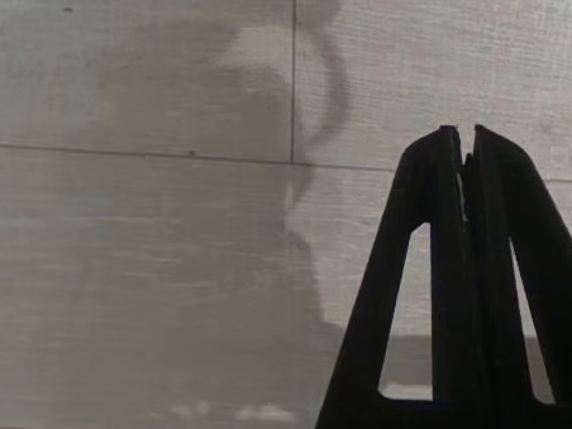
camera to the surface at (375, 55) distance pls
The surface at (375, 55) appears at a camera distance of 425 millimeters.
Please compute the straight-line distance between the surface at (14, 76) and the surface at (266, 161).
The actual distance between the surface at (14, 76) and the surface at (266, 161) is close to 141 millimeters.
Tell me the distance from the camera to the surface at (176, 46).
The scene depth at the surface at (176, 46) is 438 millimeters.
Along the viewing direction, how far away is the surface at (256, 25)?
From the viewpoint of this photo, the surface at (256, 25) is 428 millimeters away.
From this vantage point, how far off is the surface at (14, 76)?
The distance from the camera to the surface at (14, 76) comes out to 459 millimeters.
how far the surface at (176, 46) from the surface at (375, 55)
The 3D distance between the surface at (176, 46) and the surface at (375, 55) comes to 104 millimeters.
I want to know how far the surface at (101, 252) is from the camera.
The surface at (101, 252) has a depth from the camera of 497 millimeters.
Range to the surface at (249, 38)?
From where the picture was taken, the surface at (249, 38) is about 431 millimeters away.
